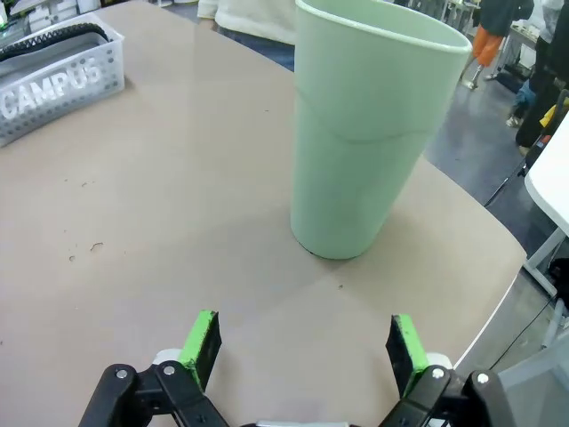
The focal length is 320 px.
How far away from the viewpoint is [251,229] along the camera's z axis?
0.23 m

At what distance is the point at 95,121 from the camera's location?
0.990 ft

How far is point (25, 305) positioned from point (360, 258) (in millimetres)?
231

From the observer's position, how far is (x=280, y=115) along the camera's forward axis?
320 millimetres

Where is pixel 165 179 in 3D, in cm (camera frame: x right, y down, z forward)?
(-9.4, -3.7, 25.4)

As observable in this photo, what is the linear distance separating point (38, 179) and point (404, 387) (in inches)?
12.52

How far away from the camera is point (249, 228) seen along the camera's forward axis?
225 mm

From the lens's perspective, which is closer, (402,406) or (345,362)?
(402,406)

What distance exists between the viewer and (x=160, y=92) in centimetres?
34.5

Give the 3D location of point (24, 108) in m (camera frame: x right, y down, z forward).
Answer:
(-0.278, -0.125, 0.258)

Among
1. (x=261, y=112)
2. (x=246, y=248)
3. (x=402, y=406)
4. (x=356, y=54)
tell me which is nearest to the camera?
(x=402, y=406)

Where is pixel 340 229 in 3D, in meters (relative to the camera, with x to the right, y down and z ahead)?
(0.034, 0.004, 0.182)

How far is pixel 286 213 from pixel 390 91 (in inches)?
5.26

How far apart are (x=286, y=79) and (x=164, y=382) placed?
371 mm

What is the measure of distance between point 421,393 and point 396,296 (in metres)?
0.11

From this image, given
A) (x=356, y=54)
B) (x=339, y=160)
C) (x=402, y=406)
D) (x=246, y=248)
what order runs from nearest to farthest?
1. (x=402, y=406)
2. (x=356, y=54)
3. (x=339, y=160)
4. (x=246, y=248)

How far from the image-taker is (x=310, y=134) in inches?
5.87

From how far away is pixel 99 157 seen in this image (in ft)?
0.87

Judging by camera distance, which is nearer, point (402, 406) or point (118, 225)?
point (402, 406)

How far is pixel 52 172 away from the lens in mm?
248

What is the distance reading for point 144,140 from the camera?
0.28m

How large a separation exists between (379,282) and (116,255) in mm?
174

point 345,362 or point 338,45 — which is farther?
point 345,362
